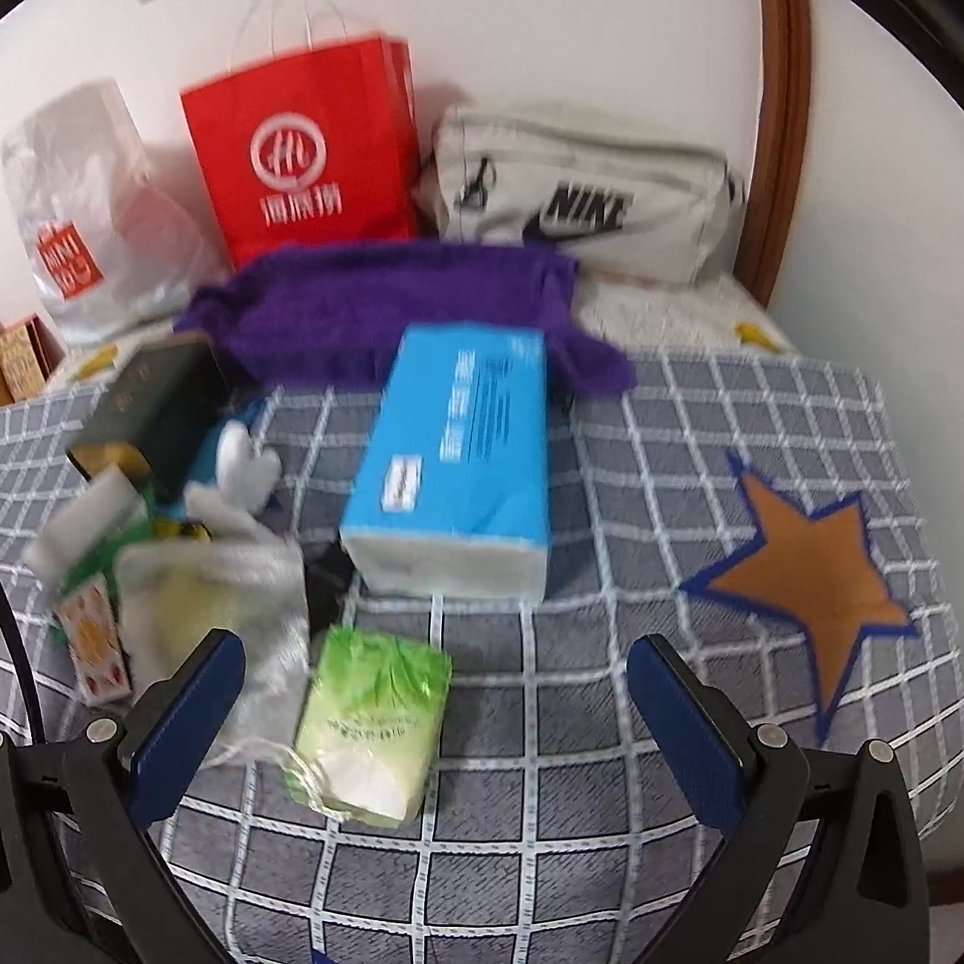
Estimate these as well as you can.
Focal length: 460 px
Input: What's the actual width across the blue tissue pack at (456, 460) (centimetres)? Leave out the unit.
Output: 8.6
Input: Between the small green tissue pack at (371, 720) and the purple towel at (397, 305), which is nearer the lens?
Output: small green tissue pack
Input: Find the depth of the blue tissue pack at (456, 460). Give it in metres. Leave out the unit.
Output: 0.201
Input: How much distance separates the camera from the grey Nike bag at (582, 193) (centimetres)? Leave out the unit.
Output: 36.3
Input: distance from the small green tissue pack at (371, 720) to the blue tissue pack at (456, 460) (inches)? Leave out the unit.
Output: 4.6
